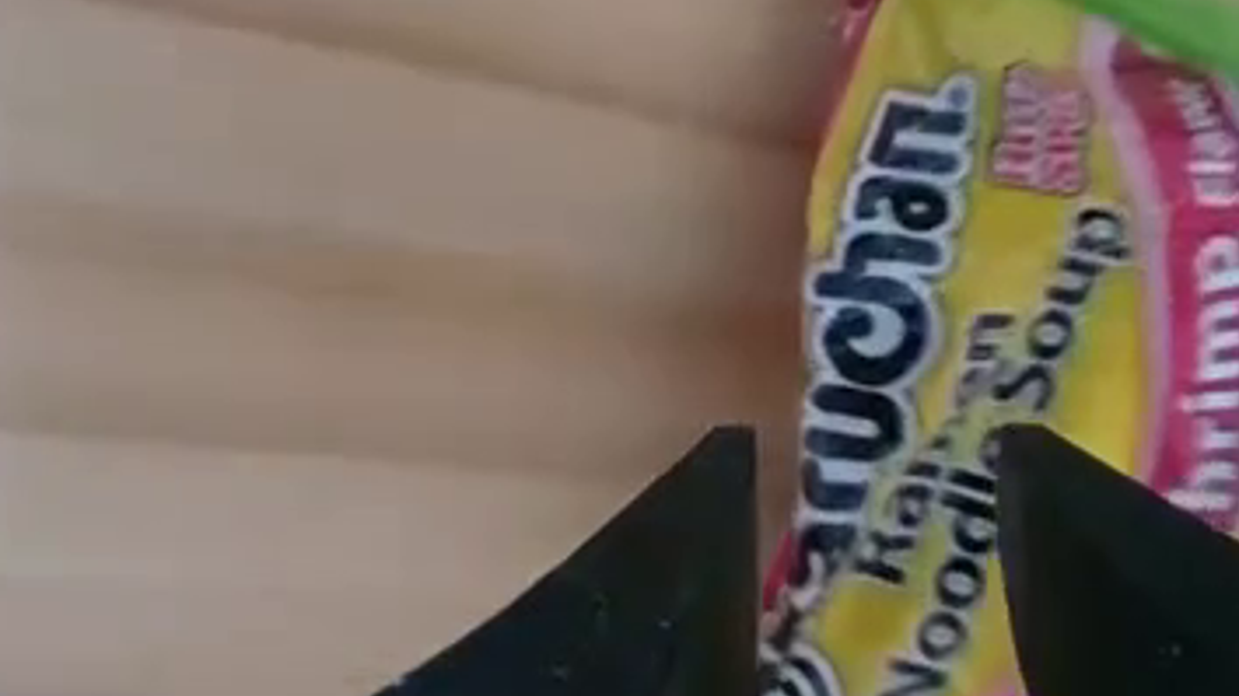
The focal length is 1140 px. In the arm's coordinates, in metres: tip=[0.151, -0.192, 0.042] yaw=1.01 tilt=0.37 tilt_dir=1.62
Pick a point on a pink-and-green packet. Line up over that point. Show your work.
Pink-and-green packet: pixel (1177, 337)
Spot straight below the gripper: (726, 336)
Offset right in the picture ≈ 0.053 m
Offset up in the picture ≈ 0.004 m
Picture right, in the arm's axes = (cos(yaw), sin(yaw)) = (cos(1.01), sin(1.01)) = (0.532, 0.847)
Picture up, in the arm's axes = (-sin(yaw), cos(yaw)) = (-0.847, 0.532)
Move = offset right × picture right + offset up × picture up = 0.053 × (0.532, 0.847) + 0.004 × (-0.847, 0.532) = (0.025, 0.047) m
Target = tip + move = (0.151, -0.192) + (0.025, 0.047) = (0.176, -0.145) m
Distance to move = √(0.025² + 0.047²) = 0.053 m
Lined up to begin with (within 0.02 m)? 0.053 ≥ 0.02, so no
